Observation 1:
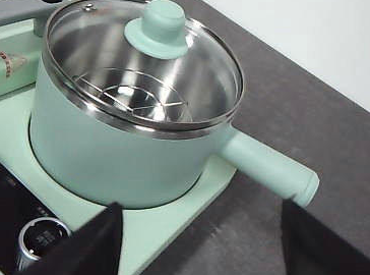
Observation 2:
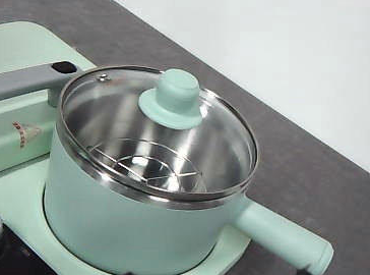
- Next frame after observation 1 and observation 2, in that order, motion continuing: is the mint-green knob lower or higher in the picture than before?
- Lower.
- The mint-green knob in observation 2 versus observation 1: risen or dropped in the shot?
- Dropped.
